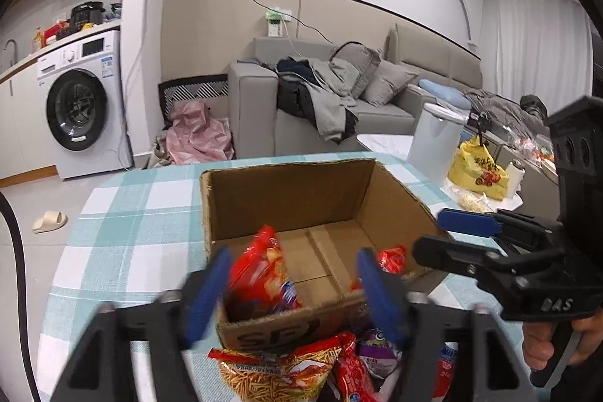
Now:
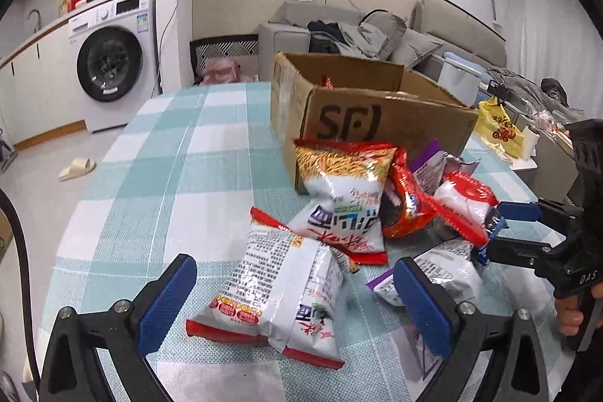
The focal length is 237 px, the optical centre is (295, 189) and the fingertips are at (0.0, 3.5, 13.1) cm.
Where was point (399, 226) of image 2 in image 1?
out of view
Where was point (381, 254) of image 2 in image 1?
out of view
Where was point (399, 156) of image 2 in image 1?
[345, 347]
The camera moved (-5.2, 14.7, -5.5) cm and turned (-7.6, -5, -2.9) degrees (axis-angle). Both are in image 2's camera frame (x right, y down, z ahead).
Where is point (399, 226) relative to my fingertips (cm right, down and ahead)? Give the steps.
In image 1: out of view, so can't triangulate
Depth ≈ 21.1 cm
Right of the camera ≈ 10.1 cm
Down from the camera ≈ 3.6 cm
Offset = (right, down, depth) - fingertips = (10.1, 3.6, 21.1) - (0.0, 3.5, 13.1) = (10.1, 0.1, 8.0) cm
Would closing now pinch that exact spot? no
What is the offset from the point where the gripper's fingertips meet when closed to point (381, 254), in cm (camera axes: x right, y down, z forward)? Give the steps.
In image 1: out of view, so can't triangulate
Depth ≈ 21.4 cm
Right of the camera ≈ 8.4 cm
Down from the camera ≈ 6.3 cm
Offset = (right, down, depth) - fingertips = (8.4, 6.3, 21.4) - (0.0, 3.5, 13.1) = (8.4, 2.8, 8.3) cm
Would closing now pinch that exact spot? no
